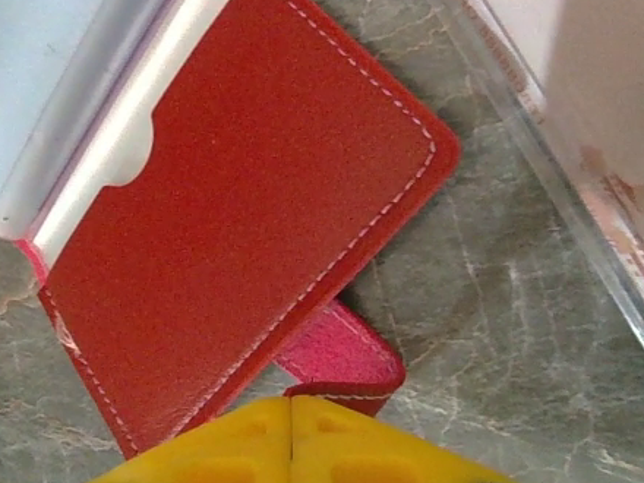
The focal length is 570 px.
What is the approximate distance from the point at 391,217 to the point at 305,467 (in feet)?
0.171

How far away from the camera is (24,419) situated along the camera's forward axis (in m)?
0.172

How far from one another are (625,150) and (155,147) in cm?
9.2

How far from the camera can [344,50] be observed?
109mm

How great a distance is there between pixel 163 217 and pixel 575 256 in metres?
0.084

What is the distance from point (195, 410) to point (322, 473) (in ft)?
0.221

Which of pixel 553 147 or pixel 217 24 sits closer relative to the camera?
pixel 553 147

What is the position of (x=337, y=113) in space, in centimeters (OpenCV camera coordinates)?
(0.3, -2.5, 10.9)

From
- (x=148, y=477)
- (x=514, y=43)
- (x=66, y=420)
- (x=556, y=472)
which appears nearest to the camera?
(x=148, y=477)

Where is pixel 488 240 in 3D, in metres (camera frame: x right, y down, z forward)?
(0.031, 0.000, 0.110)

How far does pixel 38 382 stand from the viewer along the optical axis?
0.546 feet

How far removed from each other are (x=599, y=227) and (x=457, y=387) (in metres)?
0.042

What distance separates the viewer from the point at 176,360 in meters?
0.129

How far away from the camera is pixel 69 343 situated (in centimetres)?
14.3

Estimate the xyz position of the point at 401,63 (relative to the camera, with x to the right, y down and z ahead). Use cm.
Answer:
(1.5, -3.5, 11.1)

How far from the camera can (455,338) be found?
116mm

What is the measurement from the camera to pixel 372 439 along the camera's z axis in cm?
7.7

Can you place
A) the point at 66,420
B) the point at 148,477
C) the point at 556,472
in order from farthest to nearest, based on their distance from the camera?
the point at 66,420, the point at 556,472, the point at 148,477

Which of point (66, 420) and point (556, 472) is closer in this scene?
point (556, 472)

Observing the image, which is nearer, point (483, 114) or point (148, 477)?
point (148, 477)

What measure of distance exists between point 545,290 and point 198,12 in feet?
0.293

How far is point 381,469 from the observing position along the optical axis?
2.89 inches

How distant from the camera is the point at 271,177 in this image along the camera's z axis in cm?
11.5
